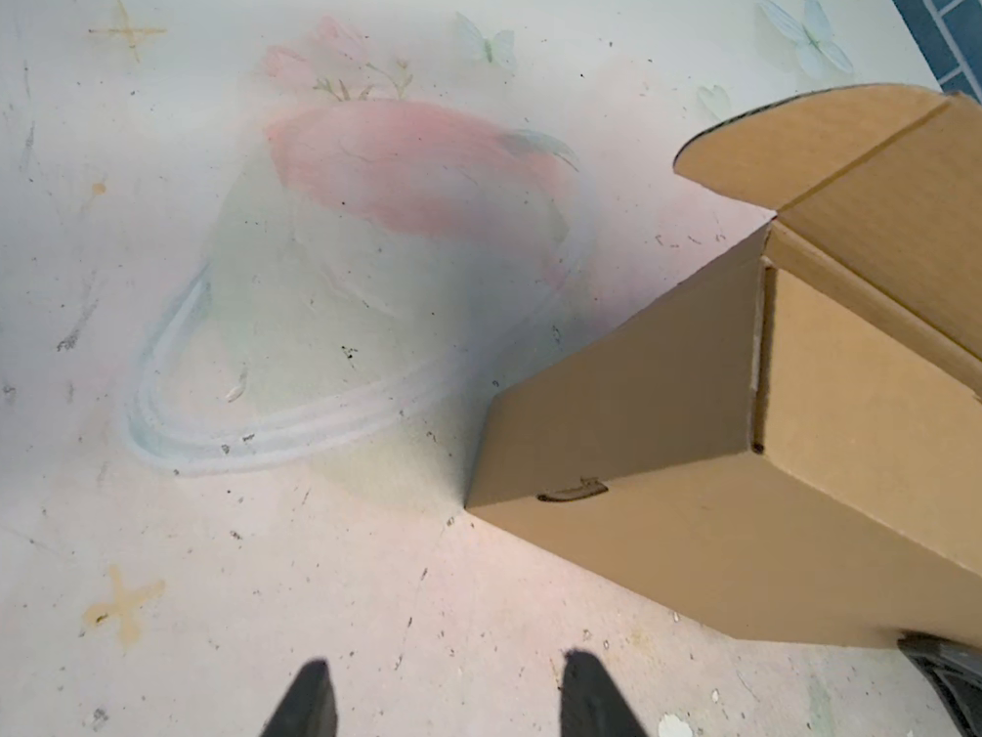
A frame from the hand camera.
From the end effector fingertips to the box located at (x=806, y=452) it is 104 mm.
